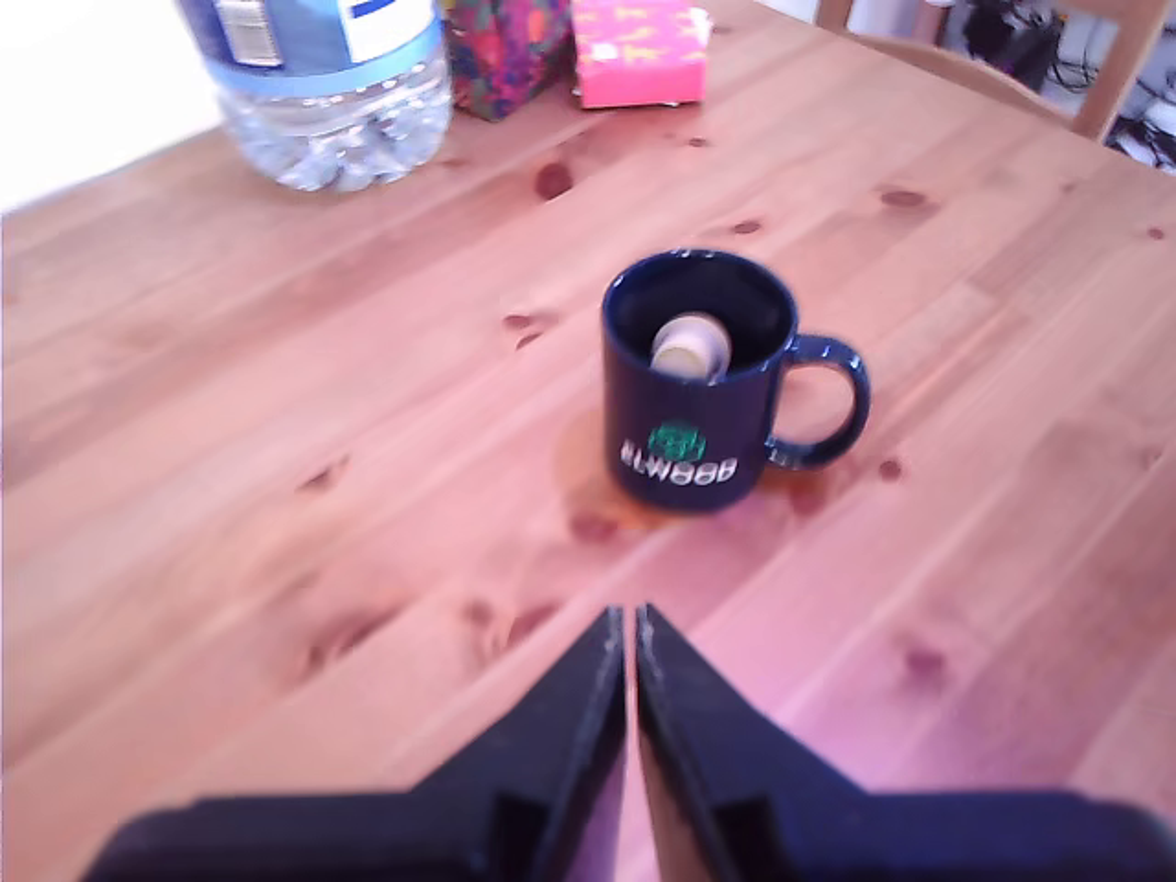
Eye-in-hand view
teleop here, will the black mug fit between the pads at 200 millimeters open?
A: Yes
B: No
A
